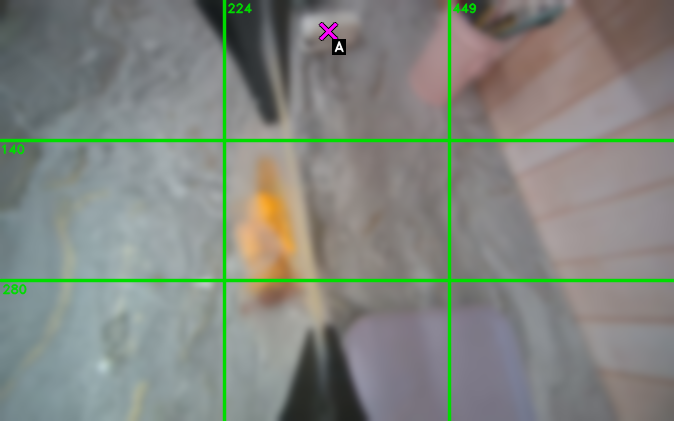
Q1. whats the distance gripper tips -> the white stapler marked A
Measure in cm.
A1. 41.3 cm

